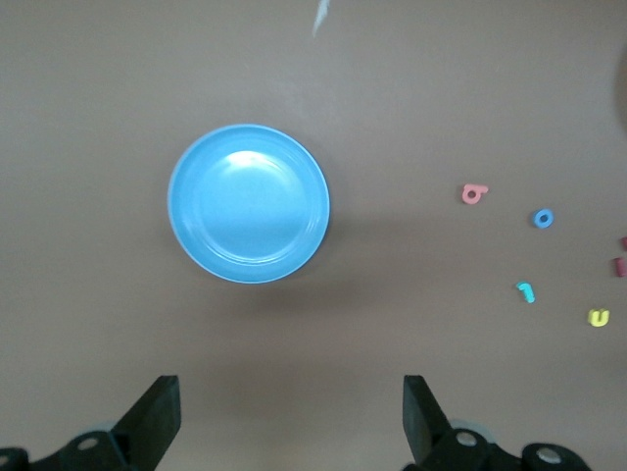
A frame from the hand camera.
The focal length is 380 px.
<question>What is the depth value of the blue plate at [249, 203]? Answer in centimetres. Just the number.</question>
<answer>48.5</answer>
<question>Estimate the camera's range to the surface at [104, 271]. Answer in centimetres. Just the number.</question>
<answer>50.0</answer>
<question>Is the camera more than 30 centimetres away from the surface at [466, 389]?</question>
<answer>yes</answer>
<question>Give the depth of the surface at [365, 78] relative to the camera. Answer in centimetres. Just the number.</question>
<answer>46.4</answer>
